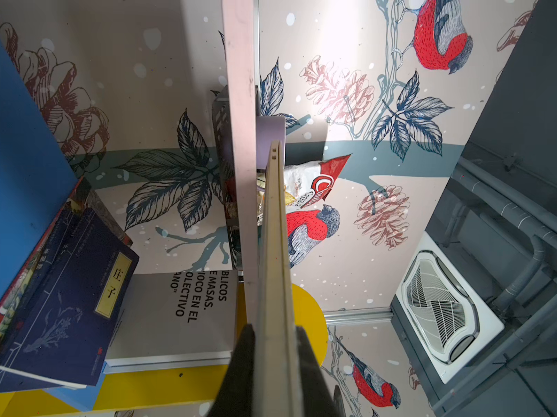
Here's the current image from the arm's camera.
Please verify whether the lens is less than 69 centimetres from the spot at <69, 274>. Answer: Yes.
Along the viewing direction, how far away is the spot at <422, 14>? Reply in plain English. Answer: The scene depth at the spot at <422, 14> is 42.5 centimetres.
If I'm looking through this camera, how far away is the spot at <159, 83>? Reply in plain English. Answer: The spot at <159, 83> appears at a camera distance of 45.9 centimetres.
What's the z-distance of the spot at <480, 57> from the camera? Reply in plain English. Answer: Along the camera's viewing axis, the spot at <480, 57> is 47.2 centimetres out.
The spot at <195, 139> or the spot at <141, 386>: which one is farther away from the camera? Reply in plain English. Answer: Between the spot at <195, 139> and the spot at <141, 386>, the one lying at greater depth is the spot at <195, 139>.
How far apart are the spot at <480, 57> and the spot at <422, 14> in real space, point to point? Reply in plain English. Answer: A straight line from the spot at <480, 57> to the spot at <422, 14> would be 15.8 centimetres long.
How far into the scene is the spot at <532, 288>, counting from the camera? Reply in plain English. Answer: The camera sees the spot at <532, 288> at a depth of 155.4 centimetres.
